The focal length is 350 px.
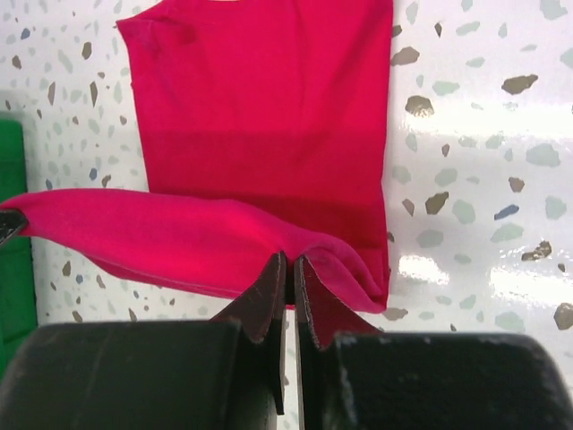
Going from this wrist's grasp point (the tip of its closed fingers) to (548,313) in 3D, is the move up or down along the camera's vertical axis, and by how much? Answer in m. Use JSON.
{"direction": "down", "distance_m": 0.047}

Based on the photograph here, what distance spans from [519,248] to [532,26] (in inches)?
5.68

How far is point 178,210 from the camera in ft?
0.683

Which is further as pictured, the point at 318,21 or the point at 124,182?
the point at 124,182

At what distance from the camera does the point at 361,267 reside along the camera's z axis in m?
0.236

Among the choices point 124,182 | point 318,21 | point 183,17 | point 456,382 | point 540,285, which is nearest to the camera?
point 456,382

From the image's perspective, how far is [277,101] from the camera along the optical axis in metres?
0.291

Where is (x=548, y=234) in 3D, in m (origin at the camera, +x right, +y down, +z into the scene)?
(0.172, 0.009, 0.235)

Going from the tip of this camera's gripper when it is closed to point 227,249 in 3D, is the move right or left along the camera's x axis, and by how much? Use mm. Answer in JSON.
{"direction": "left", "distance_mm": 34}

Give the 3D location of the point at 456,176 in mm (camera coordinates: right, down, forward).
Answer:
(117, -32, 253)

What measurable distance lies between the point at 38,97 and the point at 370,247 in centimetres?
43.9

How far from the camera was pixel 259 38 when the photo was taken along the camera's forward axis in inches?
11.31

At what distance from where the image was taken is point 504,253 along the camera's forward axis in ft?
0.814

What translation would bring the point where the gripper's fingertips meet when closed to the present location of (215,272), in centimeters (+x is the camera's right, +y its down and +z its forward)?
(-4.2, 1.1, 4.4)

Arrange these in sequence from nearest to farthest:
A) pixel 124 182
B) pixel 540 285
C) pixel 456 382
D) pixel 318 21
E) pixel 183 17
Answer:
1. pixel 456 382
2. pixel 540 285
3. pixel 318 21
4. pixel 183 17
5. pixel 124 182

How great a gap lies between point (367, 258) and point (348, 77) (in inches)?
5.48

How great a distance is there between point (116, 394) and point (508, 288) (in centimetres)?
28.1

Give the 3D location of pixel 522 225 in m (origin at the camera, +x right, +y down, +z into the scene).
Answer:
(0.158, 0.003, 0.241)

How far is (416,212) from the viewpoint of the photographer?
268mm

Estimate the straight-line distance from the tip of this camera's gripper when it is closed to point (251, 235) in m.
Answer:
0.033

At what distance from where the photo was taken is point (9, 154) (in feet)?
1.438

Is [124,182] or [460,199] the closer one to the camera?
[460,199]

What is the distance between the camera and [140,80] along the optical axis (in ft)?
1.143

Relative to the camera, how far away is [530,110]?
22.8 centimetres

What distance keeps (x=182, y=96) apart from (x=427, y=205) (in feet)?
0.784

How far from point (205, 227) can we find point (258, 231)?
42mm

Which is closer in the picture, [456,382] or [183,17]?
[456,382]
